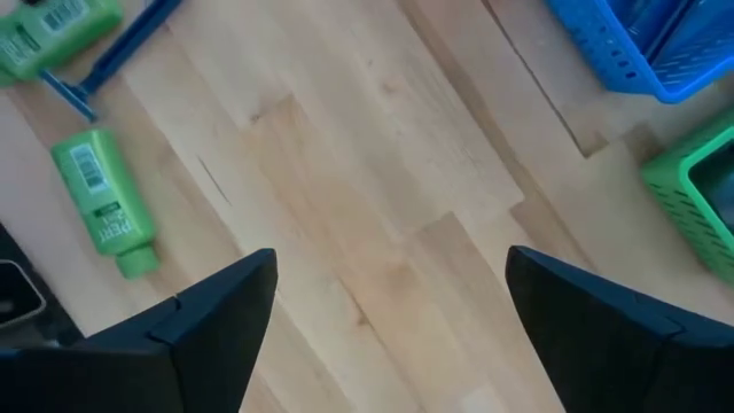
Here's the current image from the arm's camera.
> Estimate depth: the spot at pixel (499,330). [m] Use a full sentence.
The distance between the lens and the spot at pixel (499,330) is 0.251 meters.
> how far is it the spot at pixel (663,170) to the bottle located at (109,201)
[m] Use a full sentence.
The vector from the spot at pixel (663,170) to the bottle located at (109,201) has a length of 0.325 meters.
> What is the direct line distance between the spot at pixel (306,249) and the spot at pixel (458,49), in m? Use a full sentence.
The spot at pixel (306,249) and the spot at pixel (458,49) are 0.164 meters apart.
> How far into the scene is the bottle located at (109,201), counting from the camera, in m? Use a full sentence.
The bottle located at (109,201) is at a depth of 0.233 meters.
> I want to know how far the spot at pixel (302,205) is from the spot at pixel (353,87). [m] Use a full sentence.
The vector from the spot at pixel (302,205) to the spot at pixel (353,87) has a length of 0.085 meters.
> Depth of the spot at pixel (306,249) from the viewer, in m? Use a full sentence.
The spot at pixel (306,249) is at a depth of 0.255 meters.
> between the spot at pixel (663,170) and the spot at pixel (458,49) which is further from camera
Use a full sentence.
Of the two, the spot at pixel (663,170) and the spot at pixel (458,49), the farther is the spot at pixel (458,49).
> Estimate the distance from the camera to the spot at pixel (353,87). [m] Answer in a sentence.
The distance from the camera to the spot at pixel (353,87) comes out to 0.242 meters.
